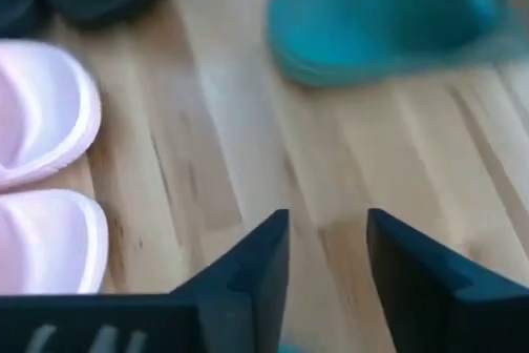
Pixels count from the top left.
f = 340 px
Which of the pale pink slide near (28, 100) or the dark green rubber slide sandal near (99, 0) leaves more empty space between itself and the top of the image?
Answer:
The pale pink slide.
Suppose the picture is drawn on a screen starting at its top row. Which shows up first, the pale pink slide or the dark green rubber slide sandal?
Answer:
The dark green rubber slide sandal.
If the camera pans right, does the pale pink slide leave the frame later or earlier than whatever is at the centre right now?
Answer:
Earlier.
